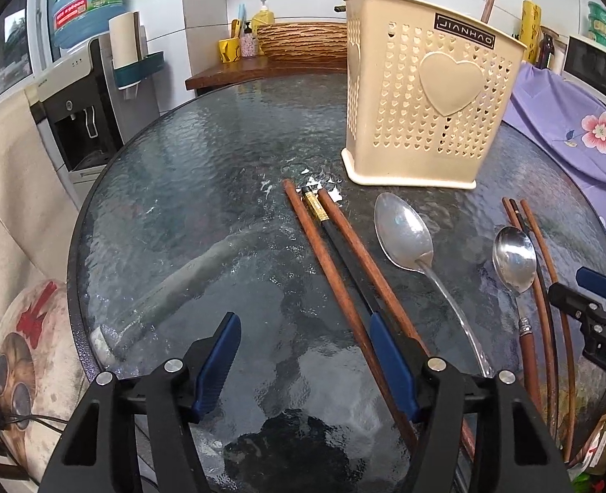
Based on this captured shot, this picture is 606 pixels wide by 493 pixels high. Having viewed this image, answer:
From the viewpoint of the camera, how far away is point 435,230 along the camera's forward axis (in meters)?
0.176

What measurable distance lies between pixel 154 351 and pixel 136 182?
19.6 centimetres

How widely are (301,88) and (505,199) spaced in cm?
41.0

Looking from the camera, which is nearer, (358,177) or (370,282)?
(370,282)

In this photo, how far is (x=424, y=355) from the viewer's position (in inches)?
3.00

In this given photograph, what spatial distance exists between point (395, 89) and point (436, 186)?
3.97 inches

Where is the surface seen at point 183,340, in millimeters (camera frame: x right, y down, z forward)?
(-66, 52, 124)

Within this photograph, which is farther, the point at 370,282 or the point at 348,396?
the point at 370,282

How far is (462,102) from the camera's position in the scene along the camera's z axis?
0.143 meters

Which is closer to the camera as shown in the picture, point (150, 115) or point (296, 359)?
point (296, 359)

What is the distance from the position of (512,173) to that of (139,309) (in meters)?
0.420

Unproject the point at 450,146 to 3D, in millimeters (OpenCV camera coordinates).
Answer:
(122, -84, 176)

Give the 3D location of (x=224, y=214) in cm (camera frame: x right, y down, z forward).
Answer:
(-6.0, -2.5, 19.0)

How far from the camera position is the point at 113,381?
0.058 meters

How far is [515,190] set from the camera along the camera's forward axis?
22.0 centimetres

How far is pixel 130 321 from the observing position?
12.9 centimetres

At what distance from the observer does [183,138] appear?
29.3 cm

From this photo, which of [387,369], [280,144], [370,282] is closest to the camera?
[387,369]

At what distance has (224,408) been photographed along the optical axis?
101 mm

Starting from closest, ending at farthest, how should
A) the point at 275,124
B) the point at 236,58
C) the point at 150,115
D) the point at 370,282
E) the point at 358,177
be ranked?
1. the point at 370,282
2. the point at 358,177
3. the point at 275,124
4. the point at 150,115
5. the point at 236,58

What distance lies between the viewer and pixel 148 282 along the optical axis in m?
0.148

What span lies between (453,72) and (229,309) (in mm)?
215

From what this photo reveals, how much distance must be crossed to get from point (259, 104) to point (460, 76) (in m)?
0.321
